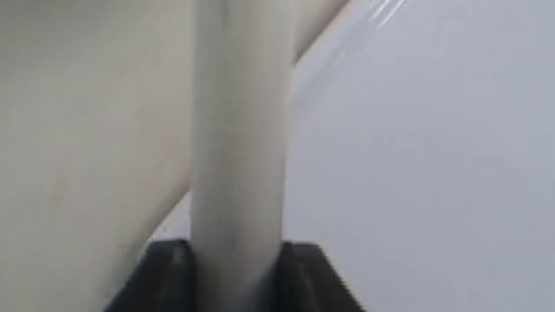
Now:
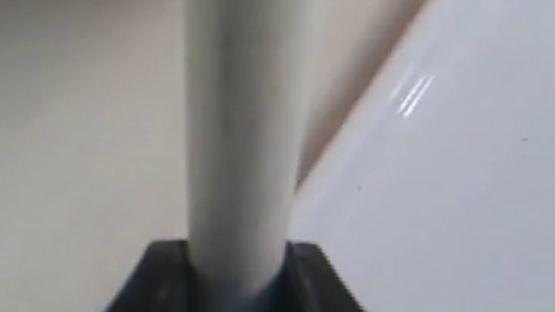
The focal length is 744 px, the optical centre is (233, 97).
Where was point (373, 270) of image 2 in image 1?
[370, 105]
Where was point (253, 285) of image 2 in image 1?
moved
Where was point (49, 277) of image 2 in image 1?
[102, 102]
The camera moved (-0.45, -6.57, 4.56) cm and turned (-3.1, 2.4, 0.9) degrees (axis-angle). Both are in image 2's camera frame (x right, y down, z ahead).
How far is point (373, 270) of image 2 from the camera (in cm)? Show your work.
Same point in image 1: (370, 105)
Lens distortion: small
With the camera's turn undone = (370, 105) rotated by (3.1, -2.4, -0.9) degrees = (338, 63)
Disparity in y = 63 − 270 = -207 px
Pixels from centre = 63 − 97 = -34 px
Depth = (focal length × move down − pixels from centre × move ahead) ÷ disparity = (744 × (-6.57) − (-34) × 4.56) ÷ (-207) = (-4888.08 − (-155.04)) ÷ (-207) = -4733.04 ÷ (-207) = 22.9 cm
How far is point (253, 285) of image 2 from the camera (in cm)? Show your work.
Same point in image 1: it moved, so can't triangulate
Depth by eye ≈ 10.2 cm
